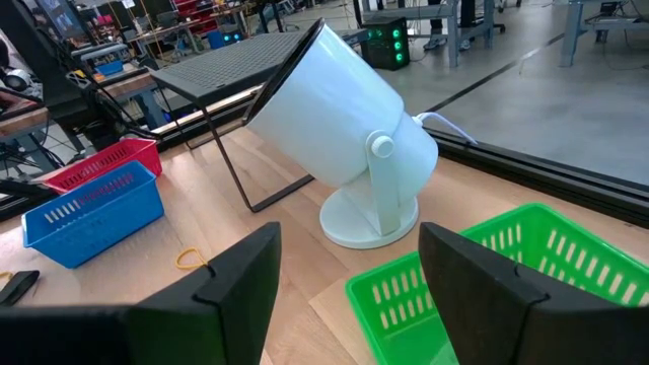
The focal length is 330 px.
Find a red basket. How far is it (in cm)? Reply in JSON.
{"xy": [88, 166], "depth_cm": 56.8}
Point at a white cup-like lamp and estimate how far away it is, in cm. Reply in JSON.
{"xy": [326, 113], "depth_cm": 23.5}
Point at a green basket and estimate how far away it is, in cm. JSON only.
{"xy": [530, 234], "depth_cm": 23.6}
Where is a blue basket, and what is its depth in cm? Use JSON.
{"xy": [82, 222], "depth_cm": 38.3}
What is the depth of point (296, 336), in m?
0.26
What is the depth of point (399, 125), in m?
0.26
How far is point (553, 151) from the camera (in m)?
1.62
